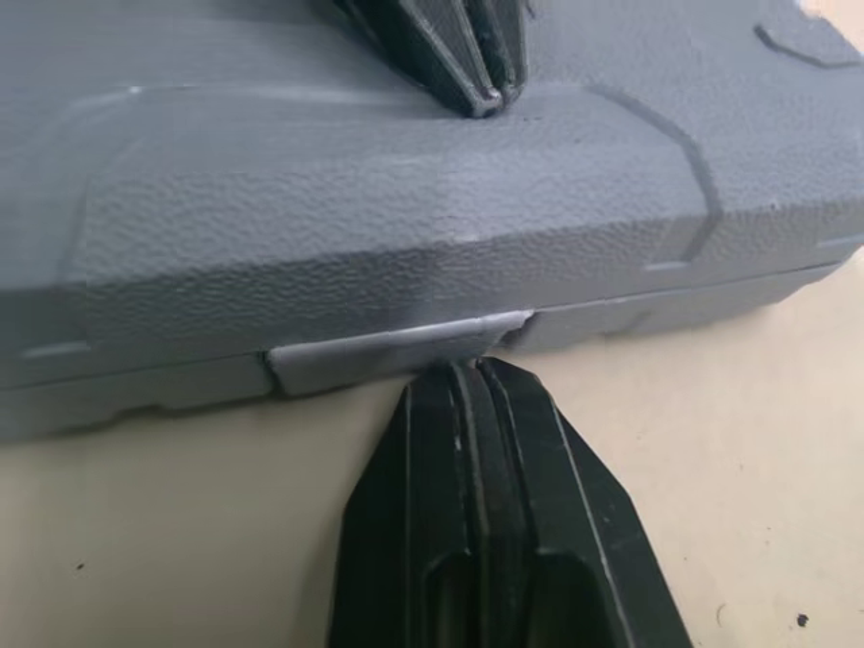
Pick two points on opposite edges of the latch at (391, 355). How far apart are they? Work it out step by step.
True size ≈ 3.5 cm
Endpoints: (273, 374), (503, 338)
Size in pixels = √((503 − 273)² + (374 − 338)²) = 233 px
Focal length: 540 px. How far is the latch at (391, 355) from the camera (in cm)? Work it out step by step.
Depth = focal length × true size / size in pixels = 540 × 3.5 / 233 = 8.1 cm
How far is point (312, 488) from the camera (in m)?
0.087
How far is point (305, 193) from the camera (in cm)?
6.0
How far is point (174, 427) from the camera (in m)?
0.090
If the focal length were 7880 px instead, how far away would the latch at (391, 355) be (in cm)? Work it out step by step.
Depth = focal length × true size / size in pixels = 7880 × 3.5 / 233 = 118.4 cm
